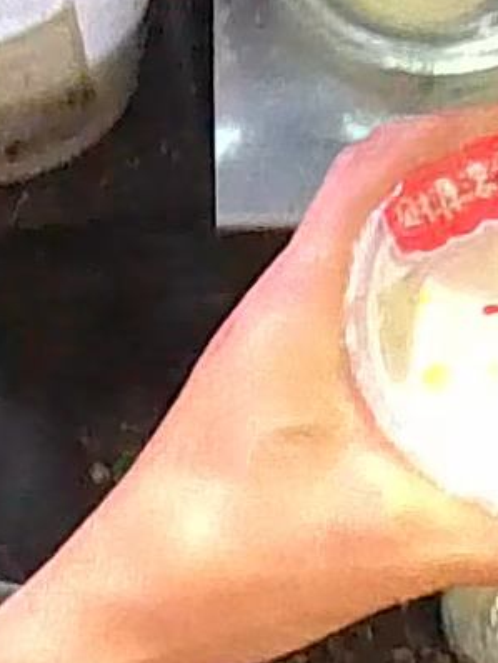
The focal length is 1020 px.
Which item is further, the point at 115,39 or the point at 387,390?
the point at 115,39

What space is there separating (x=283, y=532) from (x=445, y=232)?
0.083 meters

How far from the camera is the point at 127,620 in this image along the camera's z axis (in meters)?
0.222

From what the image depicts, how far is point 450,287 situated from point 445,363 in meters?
0.019

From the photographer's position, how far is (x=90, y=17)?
17.56 inches

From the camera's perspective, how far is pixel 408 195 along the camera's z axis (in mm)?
248

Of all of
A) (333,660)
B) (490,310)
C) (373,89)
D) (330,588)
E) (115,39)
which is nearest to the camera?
(330,588)

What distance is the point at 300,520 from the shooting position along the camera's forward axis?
21.9 cm

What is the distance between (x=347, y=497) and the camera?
0.720 feet

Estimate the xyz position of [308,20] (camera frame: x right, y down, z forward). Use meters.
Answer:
(0.024, -0.127, 0.422)

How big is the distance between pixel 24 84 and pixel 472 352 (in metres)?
0.286

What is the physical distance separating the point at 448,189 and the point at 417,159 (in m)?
0.011

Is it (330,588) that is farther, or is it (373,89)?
(373,89)

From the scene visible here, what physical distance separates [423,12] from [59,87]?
0.166 m

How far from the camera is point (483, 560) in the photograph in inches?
8.73

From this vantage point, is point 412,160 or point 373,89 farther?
point 373,89

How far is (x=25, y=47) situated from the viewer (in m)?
0.434

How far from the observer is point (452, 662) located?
0.860 metres

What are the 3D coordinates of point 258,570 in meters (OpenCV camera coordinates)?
(0.002, 0.051, 0.218)

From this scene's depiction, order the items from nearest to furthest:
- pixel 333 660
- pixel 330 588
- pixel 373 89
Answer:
1. pixel 330 588
2. pixel 373 89
3. pixel 333 660

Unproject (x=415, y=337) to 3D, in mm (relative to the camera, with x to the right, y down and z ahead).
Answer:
(39, 2, 242)

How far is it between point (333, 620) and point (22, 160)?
0.355 meters

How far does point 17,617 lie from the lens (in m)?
0.236
